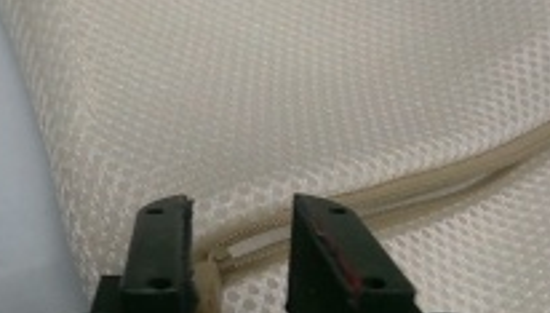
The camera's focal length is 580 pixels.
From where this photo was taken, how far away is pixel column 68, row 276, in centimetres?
12.7 centimetres
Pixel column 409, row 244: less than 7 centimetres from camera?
Nope
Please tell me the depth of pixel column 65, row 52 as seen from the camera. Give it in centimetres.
16.0 centimetres
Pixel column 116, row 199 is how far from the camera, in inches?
5.2 inches
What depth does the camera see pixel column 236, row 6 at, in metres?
0.199 metres
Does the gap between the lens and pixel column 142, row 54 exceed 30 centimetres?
Nope
